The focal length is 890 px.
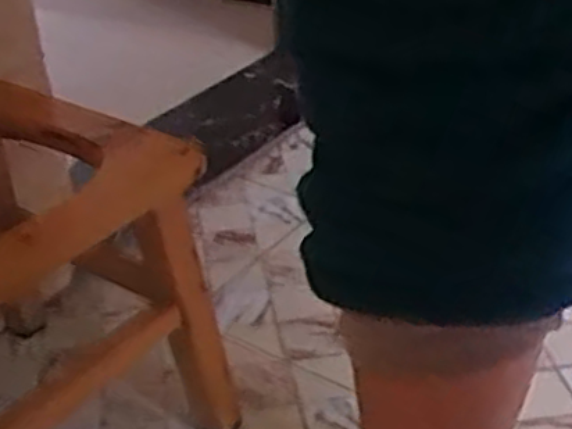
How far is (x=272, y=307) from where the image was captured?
1.085 meters

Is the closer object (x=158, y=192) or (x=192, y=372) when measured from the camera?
(x=158, y=192)

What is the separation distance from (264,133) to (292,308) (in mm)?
474

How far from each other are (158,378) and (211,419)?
0.322ft

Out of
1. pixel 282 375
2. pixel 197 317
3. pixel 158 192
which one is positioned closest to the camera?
pixel 158 192

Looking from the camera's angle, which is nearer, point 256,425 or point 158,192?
point 158,192

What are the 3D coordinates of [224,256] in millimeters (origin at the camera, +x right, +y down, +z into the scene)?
(-86, 58, 1237)

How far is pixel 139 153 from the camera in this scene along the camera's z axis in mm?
773

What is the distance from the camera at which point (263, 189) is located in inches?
51.36

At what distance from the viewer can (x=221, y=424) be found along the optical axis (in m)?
0.886

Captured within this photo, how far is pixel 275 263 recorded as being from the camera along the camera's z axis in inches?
45.23

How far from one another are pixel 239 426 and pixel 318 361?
134 mm

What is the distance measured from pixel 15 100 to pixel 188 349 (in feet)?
0.978

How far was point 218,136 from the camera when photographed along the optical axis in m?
1.445

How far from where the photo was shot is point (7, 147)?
0.891m

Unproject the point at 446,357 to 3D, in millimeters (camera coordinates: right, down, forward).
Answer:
(57, 51, 320)

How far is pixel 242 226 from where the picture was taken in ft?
4.085

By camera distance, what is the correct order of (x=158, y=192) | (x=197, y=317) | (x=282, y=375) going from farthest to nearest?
1. (x=282, y=375)
2. (x=197, y=317)
3. (x=158, y=192)

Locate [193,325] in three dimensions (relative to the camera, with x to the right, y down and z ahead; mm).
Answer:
(-88, 105, 840)

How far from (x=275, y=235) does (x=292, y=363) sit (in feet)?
0.810

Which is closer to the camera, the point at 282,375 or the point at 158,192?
the point at 158,192

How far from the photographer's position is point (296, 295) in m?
1.094

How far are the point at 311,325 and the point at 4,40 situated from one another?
480 millimetres
